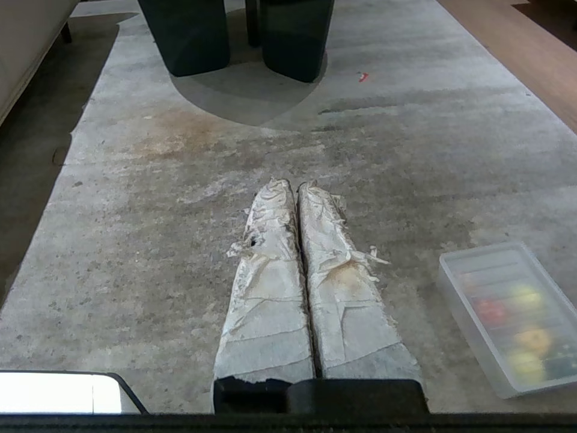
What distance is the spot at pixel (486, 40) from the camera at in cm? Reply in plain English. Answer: Somewhere near 158 centimetres.
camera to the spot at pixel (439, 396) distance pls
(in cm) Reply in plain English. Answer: The spot at pixel (439, 396) sits about 68 centimetres away.
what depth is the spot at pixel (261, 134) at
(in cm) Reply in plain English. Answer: 117 centimetres from the camera.
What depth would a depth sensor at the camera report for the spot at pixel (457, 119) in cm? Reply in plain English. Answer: Somewhere near 121 centimetres.
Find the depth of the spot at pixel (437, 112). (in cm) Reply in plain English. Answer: 124 centimetres or so.
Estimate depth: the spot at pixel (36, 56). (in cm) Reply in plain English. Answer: The camera is 119 centimetres from the spot at pixel (36, 56).
